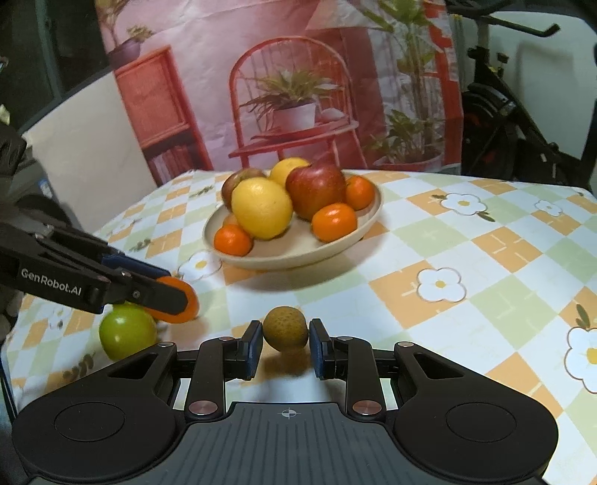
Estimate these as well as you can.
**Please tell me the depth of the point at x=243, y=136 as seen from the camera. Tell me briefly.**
It's about 84.3 centimetres away.

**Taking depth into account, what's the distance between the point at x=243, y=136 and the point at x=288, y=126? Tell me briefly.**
The distance is about 15.2 centimetres.

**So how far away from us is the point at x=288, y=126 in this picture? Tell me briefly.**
Somewhere near 84.8 centimetres.

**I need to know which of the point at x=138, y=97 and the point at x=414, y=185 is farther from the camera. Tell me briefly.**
The point at x=138, y=97.

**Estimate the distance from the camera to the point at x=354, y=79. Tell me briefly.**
78.5 centimetres or so.

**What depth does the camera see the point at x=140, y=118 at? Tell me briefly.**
Its depth is about 72.5 centimetres.

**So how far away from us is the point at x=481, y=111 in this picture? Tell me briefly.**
Approximately 82.1 centimetres.

